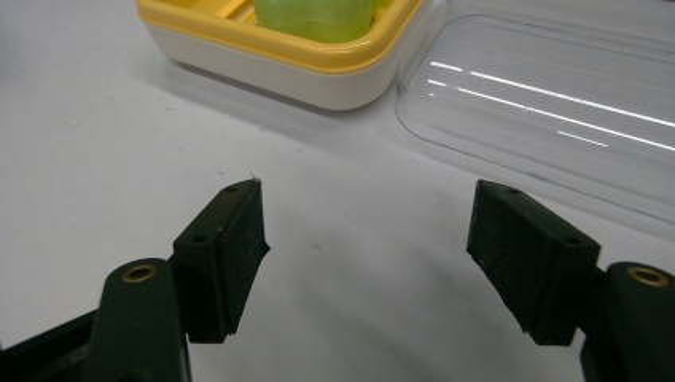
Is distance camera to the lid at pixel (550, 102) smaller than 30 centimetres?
yep
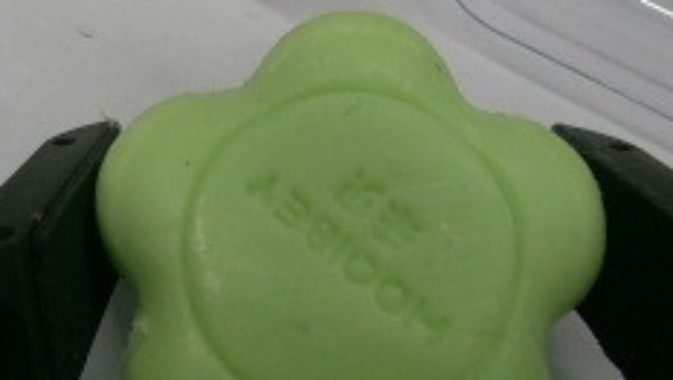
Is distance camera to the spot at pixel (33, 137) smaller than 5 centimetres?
nope
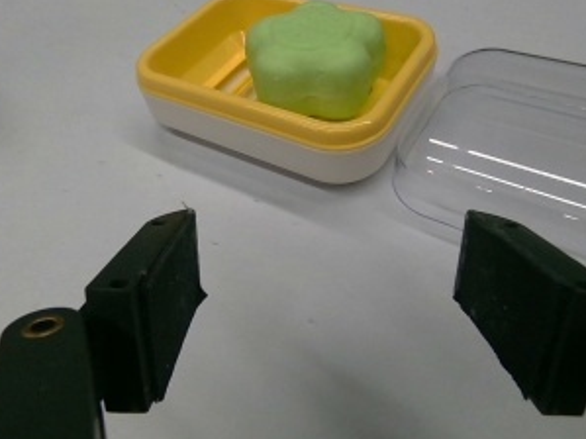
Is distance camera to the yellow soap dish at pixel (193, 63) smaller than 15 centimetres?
nope
